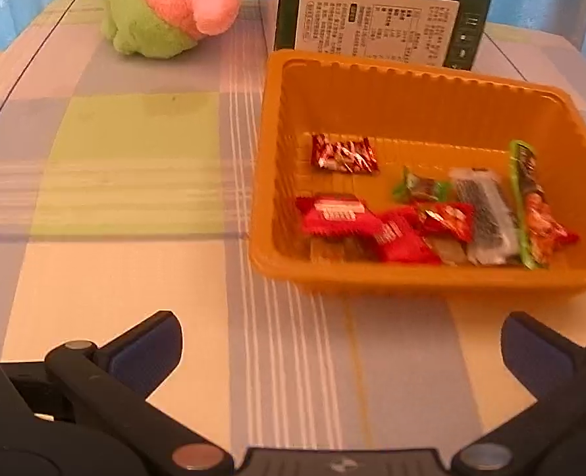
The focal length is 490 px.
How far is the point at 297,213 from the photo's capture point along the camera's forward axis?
34.3cm

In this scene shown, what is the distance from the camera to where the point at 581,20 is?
2.020ft

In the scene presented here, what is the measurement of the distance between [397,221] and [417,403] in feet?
0.402

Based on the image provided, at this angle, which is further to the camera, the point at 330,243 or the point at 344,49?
the point at 344,49

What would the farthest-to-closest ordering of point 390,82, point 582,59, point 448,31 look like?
point 582,59
point 448,31
point 390,82

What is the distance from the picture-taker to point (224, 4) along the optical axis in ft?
1.343

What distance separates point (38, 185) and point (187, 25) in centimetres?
21.2

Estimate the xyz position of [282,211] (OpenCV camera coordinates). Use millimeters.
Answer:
(-6, -17, 309)

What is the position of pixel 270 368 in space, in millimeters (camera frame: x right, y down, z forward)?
(-14, 77, 284)

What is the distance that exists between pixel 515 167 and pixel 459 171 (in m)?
0.046

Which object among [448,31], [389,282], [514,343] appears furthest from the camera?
[448,31]

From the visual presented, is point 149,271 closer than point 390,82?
Yes

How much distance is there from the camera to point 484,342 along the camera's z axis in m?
0.303

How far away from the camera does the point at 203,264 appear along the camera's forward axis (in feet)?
1.072

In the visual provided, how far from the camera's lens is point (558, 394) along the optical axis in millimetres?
73

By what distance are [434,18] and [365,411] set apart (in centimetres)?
34.8

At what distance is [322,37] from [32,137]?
0.277 metres

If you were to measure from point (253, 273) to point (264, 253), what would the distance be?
7.3 centimetres

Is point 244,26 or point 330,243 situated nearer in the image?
point 330,243

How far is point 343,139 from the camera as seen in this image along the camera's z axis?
412 millimetres

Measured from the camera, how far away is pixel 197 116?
0.426 meters

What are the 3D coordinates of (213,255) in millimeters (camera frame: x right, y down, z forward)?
(-55, 12, 333)

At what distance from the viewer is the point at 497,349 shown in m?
0.300
